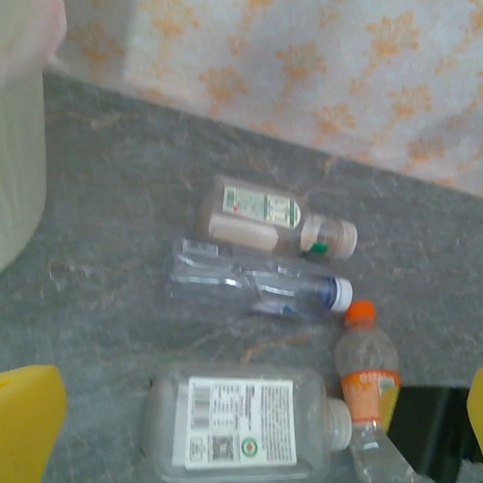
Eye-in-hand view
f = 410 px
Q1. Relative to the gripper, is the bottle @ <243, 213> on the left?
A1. yes

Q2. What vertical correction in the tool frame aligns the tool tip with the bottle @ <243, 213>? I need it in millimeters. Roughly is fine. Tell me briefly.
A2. You'd move 74 millimetres down.

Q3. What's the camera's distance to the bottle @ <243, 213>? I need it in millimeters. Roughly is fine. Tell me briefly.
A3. Roughly 376 millimetres from the viewpoint.

